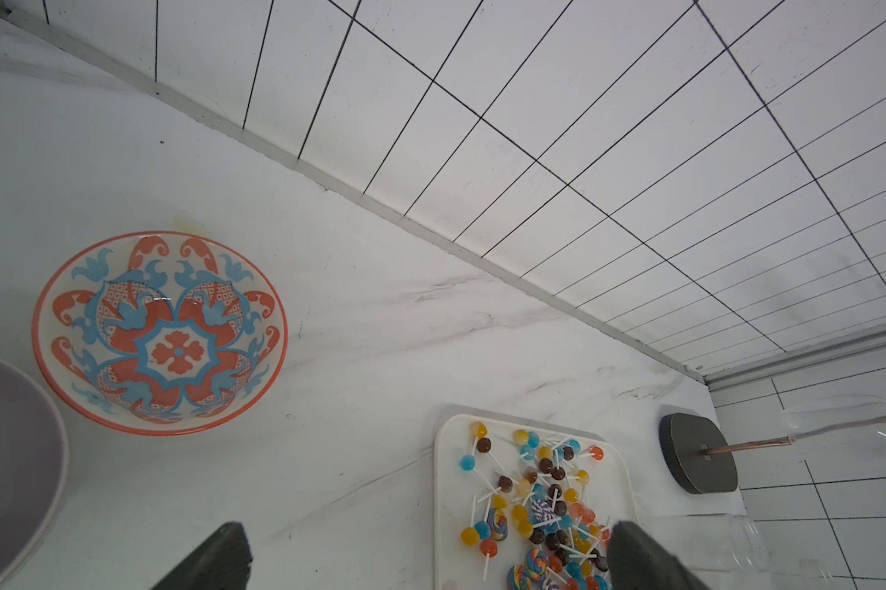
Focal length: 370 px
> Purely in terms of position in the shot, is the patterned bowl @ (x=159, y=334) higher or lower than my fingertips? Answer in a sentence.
In the shot, the patterned bowl @ (x=159, y=334) appears higher than the fingertips.
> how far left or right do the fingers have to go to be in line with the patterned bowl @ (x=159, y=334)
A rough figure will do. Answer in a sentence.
In the left-right direction, the patterned bowl @ (x=159, y=334) is displaced from the claw by 17 cm left.
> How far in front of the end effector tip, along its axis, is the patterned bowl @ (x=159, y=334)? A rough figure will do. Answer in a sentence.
Along the gripper's pointing direction, the patterned bowl @ (x=159, y=334) lies ahead of the fingertips by 15 cm.
